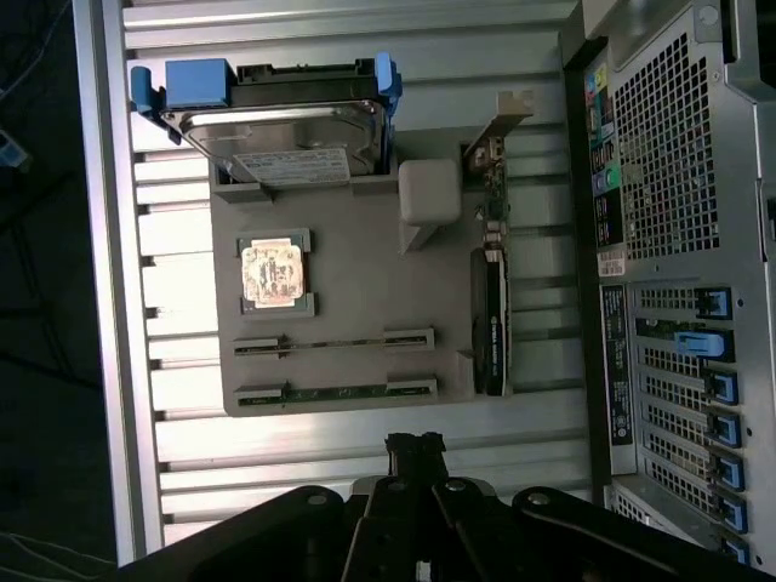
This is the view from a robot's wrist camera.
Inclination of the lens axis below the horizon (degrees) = 89 deg
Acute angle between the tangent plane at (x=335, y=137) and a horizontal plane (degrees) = 90 deg
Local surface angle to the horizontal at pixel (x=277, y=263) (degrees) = 2 deg
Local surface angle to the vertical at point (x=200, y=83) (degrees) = 89 deg
